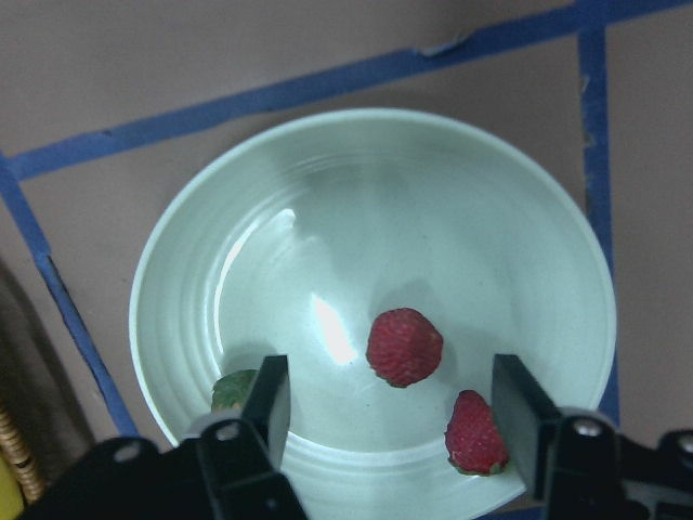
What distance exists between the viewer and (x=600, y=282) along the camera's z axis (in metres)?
0.20

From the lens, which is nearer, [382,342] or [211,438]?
[211,438]

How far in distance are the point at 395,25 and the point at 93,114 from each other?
12.0 cm

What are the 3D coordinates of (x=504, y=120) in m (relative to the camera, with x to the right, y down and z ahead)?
(0.057, -0.053, 0.194)

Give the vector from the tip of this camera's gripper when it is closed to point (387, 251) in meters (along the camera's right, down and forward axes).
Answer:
(0.002, -0.041, 0.051)

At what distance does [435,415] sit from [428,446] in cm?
1.8

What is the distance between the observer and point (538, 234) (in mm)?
196

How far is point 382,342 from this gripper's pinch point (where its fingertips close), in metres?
0.06

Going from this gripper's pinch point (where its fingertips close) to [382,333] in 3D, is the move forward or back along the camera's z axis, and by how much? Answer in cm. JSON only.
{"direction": "forward", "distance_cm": 5.6}

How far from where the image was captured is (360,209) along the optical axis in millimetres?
203

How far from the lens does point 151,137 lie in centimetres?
19.9

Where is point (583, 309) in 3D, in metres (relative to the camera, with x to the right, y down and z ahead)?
(0.092, 0.021, 0.204)

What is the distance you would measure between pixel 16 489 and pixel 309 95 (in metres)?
0.22

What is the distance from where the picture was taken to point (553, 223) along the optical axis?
0.19m

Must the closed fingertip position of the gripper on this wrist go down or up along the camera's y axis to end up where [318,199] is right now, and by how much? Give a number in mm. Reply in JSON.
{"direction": "up", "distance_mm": 61}

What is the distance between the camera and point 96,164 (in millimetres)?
203

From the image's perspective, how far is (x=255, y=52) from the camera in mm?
186

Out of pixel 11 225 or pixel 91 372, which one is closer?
pixel 11 225

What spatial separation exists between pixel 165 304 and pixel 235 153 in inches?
2.89

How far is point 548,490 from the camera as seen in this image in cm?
8.4

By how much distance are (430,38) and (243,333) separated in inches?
5.62

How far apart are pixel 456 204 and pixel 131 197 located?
0.433 ft

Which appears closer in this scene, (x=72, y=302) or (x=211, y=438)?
(x=211, y=438)

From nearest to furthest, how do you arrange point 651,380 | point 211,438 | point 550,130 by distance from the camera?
point 211,438 < point 550,130 < point 651,380

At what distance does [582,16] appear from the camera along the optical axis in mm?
180

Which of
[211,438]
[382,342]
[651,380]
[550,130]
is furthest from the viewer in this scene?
[651,380]

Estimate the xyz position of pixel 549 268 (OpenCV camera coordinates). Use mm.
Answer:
(78, 4, 203)
